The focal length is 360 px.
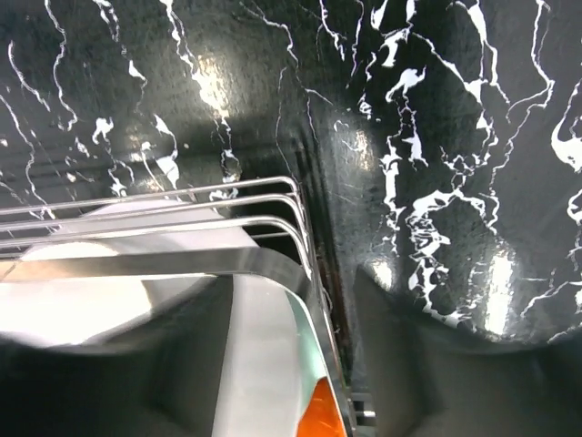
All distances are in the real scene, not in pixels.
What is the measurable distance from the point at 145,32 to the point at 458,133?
182mm

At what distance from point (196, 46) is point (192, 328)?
0.548 ft

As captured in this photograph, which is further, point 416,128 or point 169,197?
point 169,197

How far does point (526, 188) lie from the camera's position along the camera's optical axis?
21.0cm

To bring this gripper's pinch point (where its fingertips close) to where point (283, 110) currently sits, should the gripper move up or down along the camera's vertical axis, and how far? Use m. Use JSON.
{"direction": "up", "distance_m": 0.084}

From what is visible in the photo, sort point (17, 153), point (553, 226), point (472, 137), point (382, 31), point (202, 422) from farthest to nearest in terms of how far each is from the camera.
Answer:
point (17, 153)
point (553, 226)
point (472, 137)
point (382, 31)
point (202, 422)

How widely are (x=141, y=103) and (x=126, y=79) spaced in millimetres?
15

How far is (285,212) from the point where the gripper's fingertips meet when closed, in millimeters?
99

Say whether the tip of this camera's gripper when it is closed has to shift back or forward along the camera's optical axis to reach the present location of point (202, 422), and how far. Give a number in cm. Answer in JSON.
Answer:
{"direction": "back", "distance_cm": 6.2}

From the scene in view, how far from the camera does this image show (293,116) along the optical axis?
20.7 cm

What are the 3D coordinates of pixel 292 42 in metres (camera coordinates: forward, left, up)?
(0.185, 0.001, 0.094)

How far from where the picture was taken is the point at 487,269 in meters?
0.25

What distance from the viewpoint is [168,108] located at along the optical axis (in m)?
0.22

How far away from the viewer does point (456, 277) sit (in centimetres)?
25.6

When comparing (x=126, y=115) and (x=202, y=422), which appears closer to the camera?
(x=202, y=422)

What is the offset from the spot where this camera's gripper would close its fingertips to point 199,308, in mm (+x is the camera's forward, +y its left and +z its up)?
(-56, 23, -3)

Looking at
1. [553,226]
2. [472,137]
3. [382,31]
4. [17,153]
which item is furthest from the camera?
[17,153]

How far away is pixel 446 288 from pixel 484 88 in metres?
0.14

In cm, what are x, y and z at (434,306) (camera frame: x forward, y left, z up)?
(27.6, -10.9, -6.5)

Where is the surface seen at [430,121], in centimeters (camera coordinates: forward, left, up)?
(19.7, -7.6, 5.6)

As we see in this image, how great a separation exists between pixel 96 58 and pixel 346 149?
0.15 m

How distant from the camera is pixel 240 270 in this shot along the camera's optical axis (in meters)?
0.13

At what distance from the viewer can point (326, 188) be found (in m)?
0.23

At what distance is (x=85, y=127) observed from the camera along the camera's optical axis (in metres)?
0.23

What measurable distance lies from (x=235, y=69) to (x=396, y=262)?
16.7 centimetres

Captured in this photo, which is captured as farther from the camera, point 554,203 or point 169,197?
point 169,197

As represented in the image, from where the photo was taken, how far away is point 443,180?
0.707 feet
